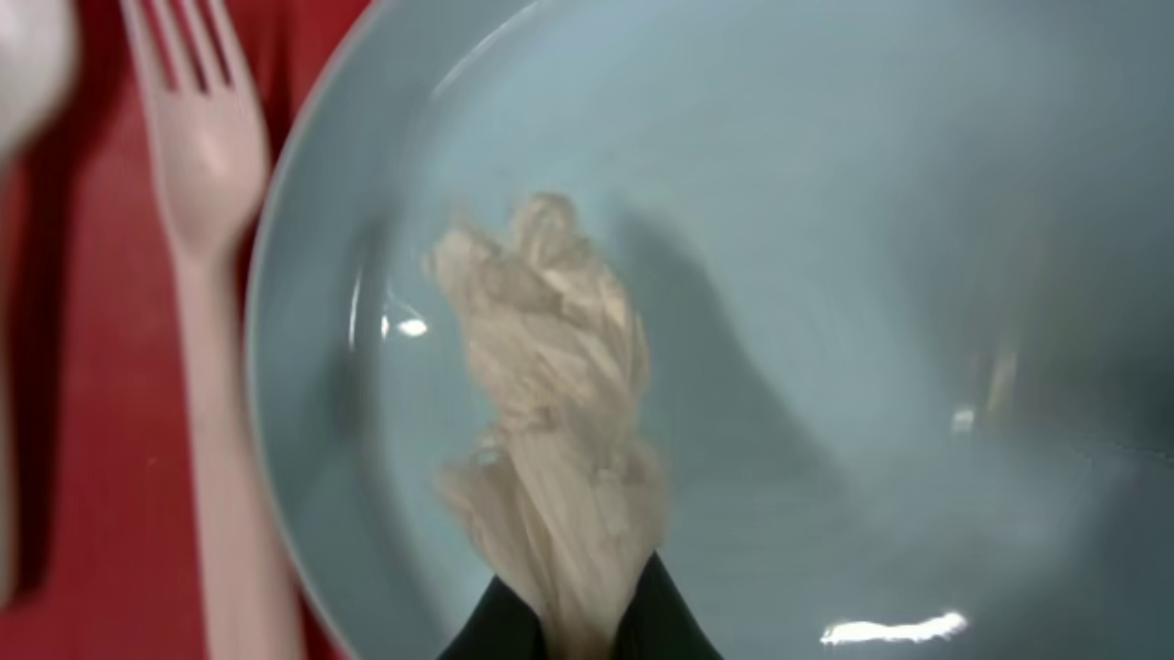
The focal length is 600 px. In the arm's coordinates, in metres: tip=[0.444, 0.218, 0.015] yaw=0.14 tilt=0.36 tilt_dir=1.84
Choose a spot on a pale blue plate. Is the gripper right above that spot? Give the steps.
Pale blue plate: at (866, 173)
Where the gripper would land: (585, 505)
Offset right in the picture ≈ 0.048 m
Offset up in the picture ≈ 0.061 m
Picture right, in the arm's axes = (cos(yaw), sin(yaw)) = (cos(0.14), sin(0.14)) = (0.990, 0.140)
Picture up, in the arm's axes = (-sin(yaw), cos(yaw)) = (-0.140, 0.990)
Move = offset right × picture right + offset up × picture up = 0.048 × (0.990, 0.140) + 0.061 × (-0.140, 0.990) = (0.039, 0.067) m
New position = tip + move = (0.444, 0.218) + (0.039, 0.067) = (0.483, 0.285) m
Distance to move = √(0.039² + 0.067²) = 0.078 m
Lined up (within 0.02 m)? 0.078 ≥ 0.02, so no
